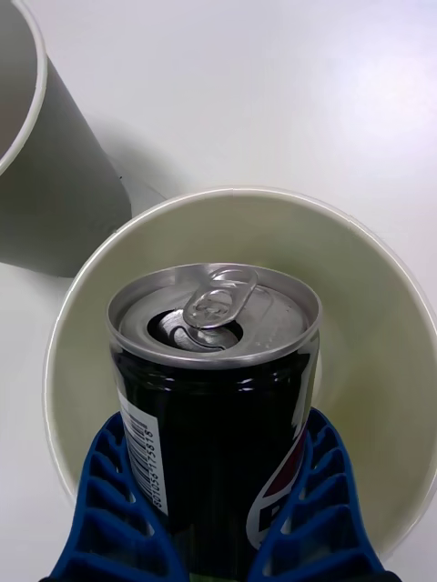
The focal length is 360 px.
Input: Can you tell how far pixel (330,151) is from the camera?
Output: It's 0.434 m away.
Input: How far into the scene is pixel (34,376), counting from the camera?
Output: Its depth is about 0.428 m.
Input: Tell me the distance from the viewpoint to pixel (189,137).
Output: About 0.460 m from the camera.
Input: From the camera, how far is pixel (344,44)?
Output: It's 0.457 m away.
Input: From where this photo was taken, how far away is pixel (15,432)?
Output: About 0.418 m.
Input: What distance separates pixel (339,172) from the camera?
Output: Depth: 0.428 m.
Input: Distance of pixel (30,63) from the lens?
Output: The camera is 0.297 m from pixel (30,63).
Input: Not the pixel distance, the real one: how far is pixel (34,376) from pixel (339,172)?
Output: About 0.442 m.
